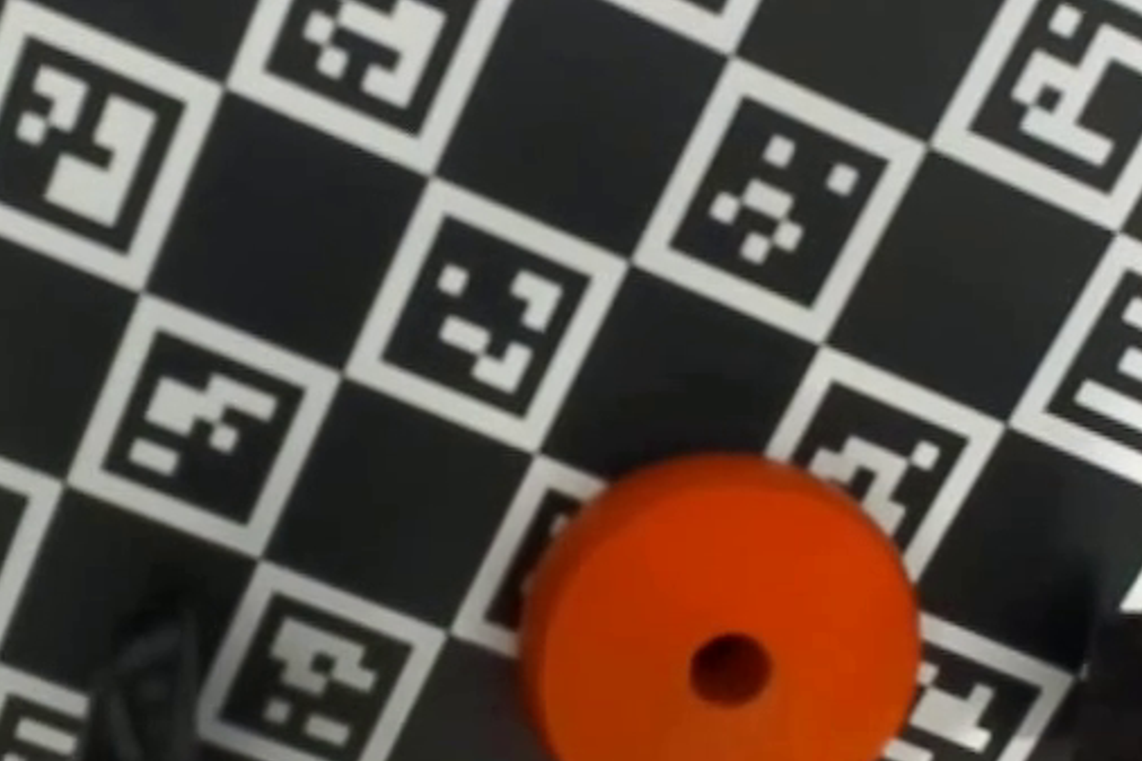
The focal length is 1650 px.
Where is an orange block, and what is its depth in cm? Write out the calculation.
Pixel: (723, 590)
Edges: (520, 654), (919, 636)
Apparent size = sqrt((919 - 520)^2 + (654 - 636)^2) = 399 px
Physical size ≈ 3.6 cm
Depth = focal length * physical size / apparent size = 1650 * 3.6 / 399 = 14.9 cm
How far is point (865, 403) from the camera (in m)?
0.156
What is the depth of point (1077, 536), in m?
0.161
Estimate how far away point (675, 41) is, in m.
0.145
